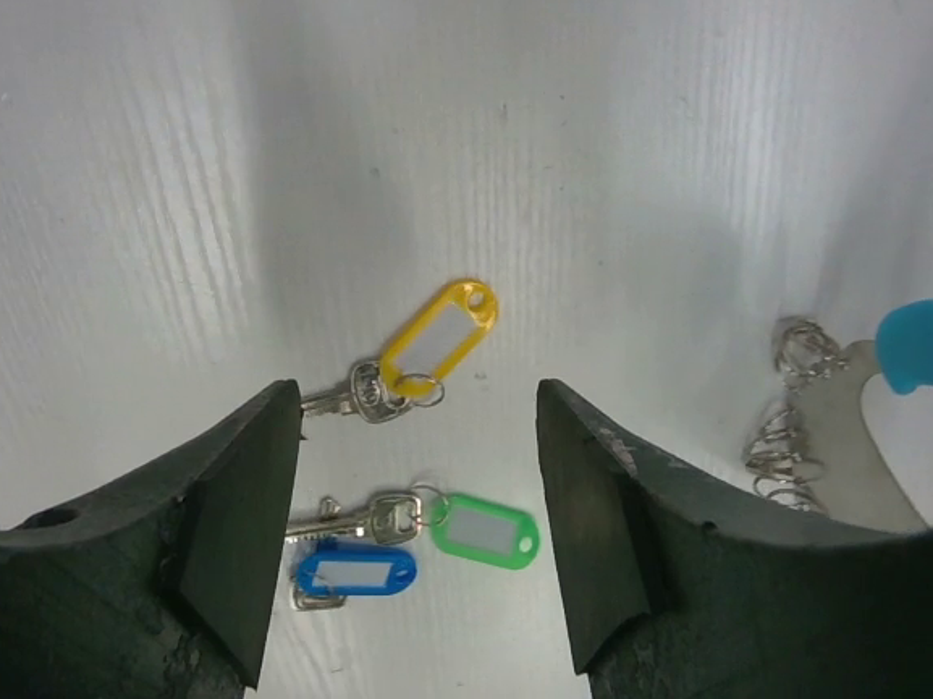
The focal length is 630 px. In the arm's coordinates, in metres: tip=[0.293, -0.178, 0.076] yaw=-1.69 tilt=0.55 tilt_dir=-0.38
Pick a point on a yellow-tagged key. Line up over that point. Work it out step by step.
Yellow-tagged key: pixel (427, 350)
Where the gripper would land: (385, 300)
Error right in the picture ≈ 0.014 m
Error up in the picture ≈ -0.019 m
Picture right, in the arm's axes = (cos(yaw), sin(yaw)) = (cos(-1.69), sin(-1.69)) = (-0.119, -0.993)
Picture up, in the arm's axes = (-sin(yaw), cos(yaw)) = (0.993, -0.119)
Move = error right × picture right + error up × picture up = 0.014 × (-0.119, -0.993) + (-0.019) × (0.993, -0.119) = (-0.021, -0.012) m
Goal = tip + move = (0.293, -0.178) + (-0.021, -0.012) = (0.272, -0.190) m
Distance to move = √((-0.021)² + (-0.012)²) = 0.024 m
Lined up before the move (within 0.02 m)? 0.024 ≥ 0.02, so no
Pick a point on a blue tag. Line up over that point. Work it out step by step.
Blue tag: pixel (345, 570)
Where the gripper would land: (385, 300)
Error right in the picture ≈ -0.018 m
Error up in the picture ≈ -0.109 m
Picture right, in the arm's axes = (cos(yaw), sin(yaw)) = (cos(-1.69), sin(-1.69)) = (-0.119, -0.993)
Picture up, in the arm's axes = (-sin(yaw), cos(yaw)) = (0.993, -0.119)
Move = error right × picture right + error up × picture up = -0.018 × (-0.119, -0.993) + (-0.109) × (0.993, -0.119) = (-0.106, 0.031) m
Goal = tip + move = (0.293, -0.178) + (-0.106, 0.031) = (0.187, -0.147) m
Distance to move = √((-0.106)² + 0.031²) = 0.110 m
Lined up before the move (within 0.02 m)? 0.110 ≥ 0.02, so no
